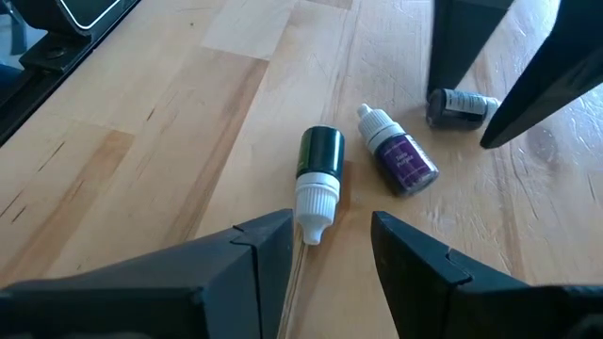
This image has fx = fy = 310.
For this image, determine the depth of the green bottle at (x=320, y=176). Roughly is fine. Spell it out.
=> twelve centimetres
I need the actual distance from the surface at (x=293, y=283) to the green bottle at (x=320, y=176), not the on-screen one. Roughly is fine. Spell it out.
=> four centimetres
Tell me if the surface at (x=536, y=220) is farther away than the surface at (x=138, y=36). Return a boolean.
=> false
Say the depth of the surface at (x=218, y=100). Roughly is fine. Spell it out.
=> sixteen centimetres
How far do you reckon the surface at (x=138, y=36) is from the surface at (x=228, y=252)? Roughly is fine. Spell it out.
=> seventeen centimetres
Looking at this photo, what's the depth of the surface at (x=96, y=258)? Roughly is fine. Spell it out.
=> eleven centimetres
Depth reading at the surface at (x=362, y=102)? Roughly is fine. Spell it out.
=> seventeen centimetres
Not the pixel distance, the real one: how far is the surface at (x=218, y=100) from the surface at (x=96, y=258)? Roughly is fine. Spell it out.
=> nine centimetres
